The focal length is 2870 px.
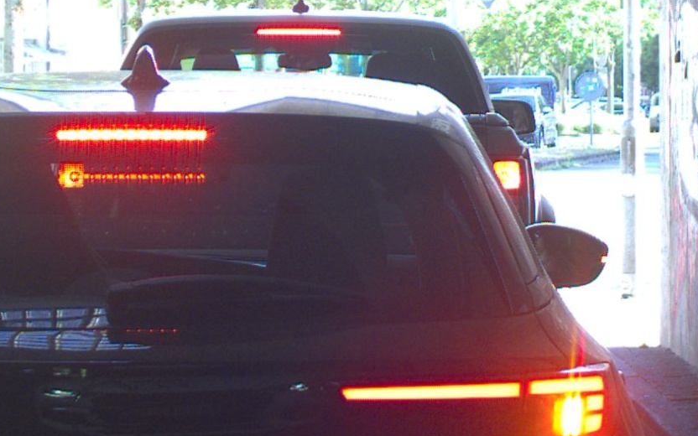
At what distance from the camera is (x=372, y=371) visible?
4436mm

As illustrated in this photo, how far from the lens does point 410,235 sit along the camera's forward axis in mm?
4695

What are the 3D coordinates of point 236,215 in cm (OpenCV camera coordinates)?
(-18, -1, 465)

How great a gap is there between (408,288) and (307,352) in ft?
0.92

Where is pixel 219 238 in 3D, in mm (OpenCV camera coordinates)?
(-206, 32, 4588)

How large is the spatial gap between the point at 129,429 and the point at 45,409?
130 millimetres

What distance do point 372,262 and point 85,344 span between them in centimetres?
49

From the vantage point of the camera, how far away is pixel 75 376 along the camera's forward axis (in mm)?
4419

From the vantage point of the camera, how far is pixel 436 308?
14.9 ft

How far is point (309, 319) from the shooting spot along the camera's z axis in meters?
4.37

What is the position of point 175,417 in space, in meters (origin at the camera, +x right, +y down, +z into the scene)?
(-0.26, 0.30, 4.32)

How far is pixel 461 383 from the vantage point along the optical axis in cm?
441

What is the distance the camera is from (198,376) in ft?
14.1

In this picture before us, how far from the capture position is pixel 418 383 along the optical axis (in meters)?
4.41

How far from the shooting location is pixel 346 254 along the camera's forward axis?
461cm
